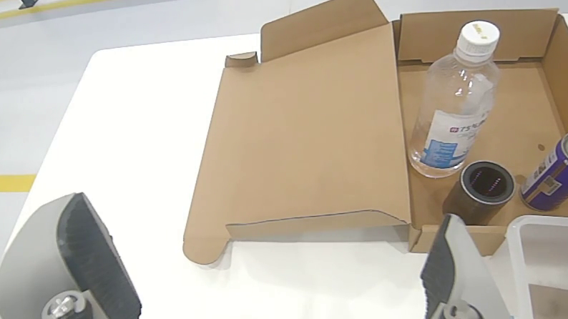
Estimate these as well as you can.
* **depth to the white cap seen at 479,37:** 27.1 centimetres
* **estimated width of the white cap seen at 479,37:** 2.9 centimetres
